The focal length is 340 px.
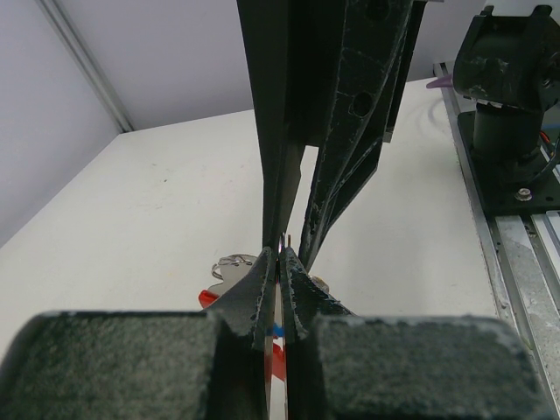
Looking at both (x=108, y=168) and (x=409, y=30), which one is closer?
(x=409, y=30)

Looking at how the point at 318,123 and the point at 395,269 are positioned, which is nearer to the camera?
the point at 318,123

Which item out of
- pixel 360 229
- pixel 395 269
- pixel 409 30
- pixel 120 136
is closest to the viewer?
pixel 409 30

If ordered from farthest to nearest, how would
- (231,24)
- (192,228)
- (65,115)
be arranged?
(65,115) > (231,24) > (192,228)

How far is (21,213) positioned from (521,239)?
76.2 centimetres

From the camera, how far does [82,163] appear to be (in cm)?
74.6

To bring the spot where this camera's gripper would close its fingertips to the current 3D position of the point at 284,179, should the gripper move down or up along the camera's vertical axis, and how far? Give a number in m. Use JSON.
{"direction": "up", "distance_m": 0.033}

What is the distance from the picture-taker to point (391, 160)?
0.445 m

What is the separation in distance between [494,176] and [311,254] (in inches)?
11.88

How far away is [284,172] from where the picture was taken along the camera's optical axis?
154 millimetres

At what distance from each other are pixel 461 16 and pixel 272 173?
602mm

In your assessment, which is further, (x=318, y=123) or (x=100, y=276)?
(x=100, y=276)

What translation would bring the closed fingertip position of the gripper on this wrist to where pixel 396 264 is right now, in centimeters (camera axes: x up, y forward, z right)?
(-3.1, 17.5, 11.0)

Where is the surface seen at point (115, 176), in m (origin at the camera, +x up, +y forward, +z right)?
(0.070, 0.646, -0.311)

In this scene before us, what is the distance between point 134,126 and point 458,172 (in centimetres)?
76.5

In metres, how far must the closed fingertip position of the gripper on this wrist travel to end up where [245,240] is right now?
0.265

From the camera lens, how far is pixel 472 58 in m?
0.317

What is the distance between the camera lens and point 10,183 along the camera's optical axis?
23.98 inches

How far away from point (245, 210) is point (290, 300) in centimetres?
37.0

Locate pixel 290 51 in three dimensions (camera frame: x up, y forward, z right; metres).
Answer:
(0.064, 0.134, 0.004)

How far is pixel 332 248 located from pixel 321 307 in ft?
0.931

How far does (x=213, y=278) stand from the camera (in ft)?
1.243

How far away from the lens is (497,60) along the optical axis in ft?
0.985

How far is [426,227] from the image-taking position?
34.7cm

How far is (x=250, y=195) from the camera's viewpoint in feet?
1.562

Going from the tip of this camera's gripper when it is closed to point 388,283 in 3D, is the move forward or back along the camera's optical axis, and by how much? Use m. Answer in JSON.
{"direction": "forward", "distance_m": 0.164}

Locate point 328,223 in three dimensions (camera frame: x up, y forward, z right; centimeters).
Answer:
(-0.5, 17.0, 2.4)
